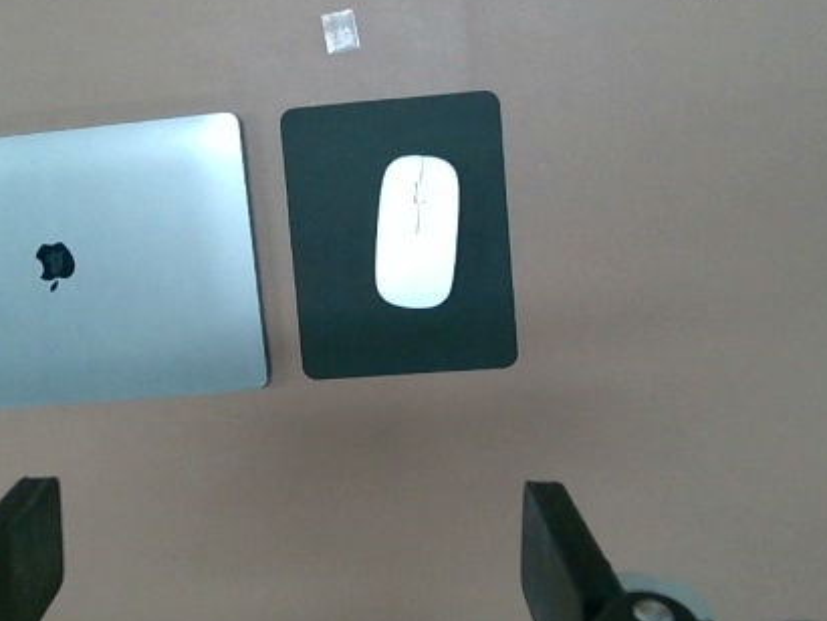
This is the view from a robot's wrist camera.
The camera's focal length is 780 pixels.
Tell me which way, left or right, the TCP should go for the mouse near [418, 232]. right
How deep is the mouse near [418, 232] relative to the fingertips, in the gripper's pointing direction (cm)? 41.7 cm
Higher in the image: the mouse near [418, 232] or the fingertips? the mouse near [418, 232]
